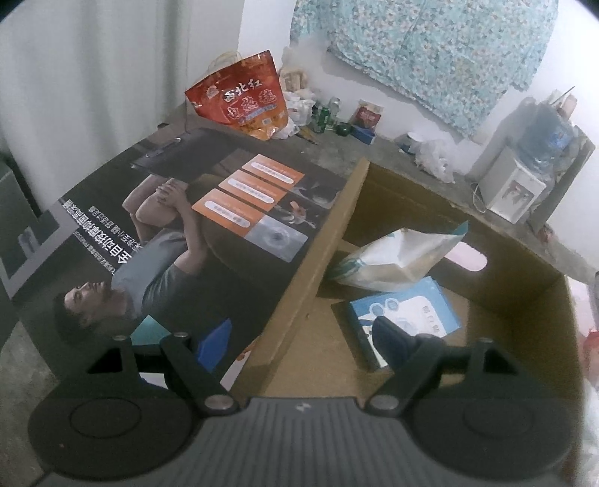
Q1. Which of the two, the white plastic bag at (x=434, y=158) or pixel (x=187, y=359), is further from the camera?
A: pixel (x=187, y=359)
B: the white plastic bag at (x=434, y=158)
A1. B

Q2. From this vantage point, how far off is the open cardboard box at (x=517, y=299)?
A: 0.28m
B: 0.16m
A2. A

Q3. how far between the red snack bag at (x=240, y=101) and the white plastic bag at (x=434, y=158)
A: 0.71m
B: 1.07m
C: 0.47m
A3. B

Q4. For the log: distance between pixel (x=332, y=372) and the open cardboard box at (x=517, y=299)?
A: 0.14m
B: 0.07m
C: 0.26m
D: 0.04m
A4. C

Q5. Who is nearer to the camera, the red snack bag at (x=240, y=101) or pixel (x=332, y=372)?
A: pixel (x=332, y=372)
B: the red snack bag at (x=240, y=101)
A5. A

